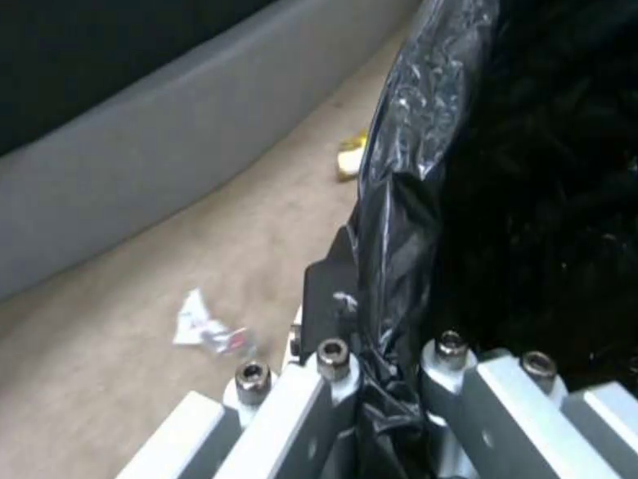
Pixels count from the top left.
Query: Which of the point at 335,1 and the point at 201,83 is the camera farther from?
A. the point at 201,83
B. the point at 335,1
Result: B. the point at 335,1
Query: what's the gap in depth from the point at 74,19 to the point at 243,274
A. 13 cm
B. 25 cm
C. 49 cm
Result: A. 13 cm
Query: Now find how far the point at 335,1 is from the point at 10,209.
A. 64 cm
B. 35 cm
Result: A. 64 cm
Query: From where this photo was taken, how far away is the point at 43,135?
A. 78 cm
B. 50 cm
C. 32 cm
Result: B. 50 cm
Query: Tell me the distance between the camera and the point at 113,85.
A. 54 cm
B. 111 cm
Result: A. 54 cm
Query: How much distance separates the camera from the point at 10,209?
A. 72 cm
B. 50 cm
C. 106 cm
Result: B. 50 cm
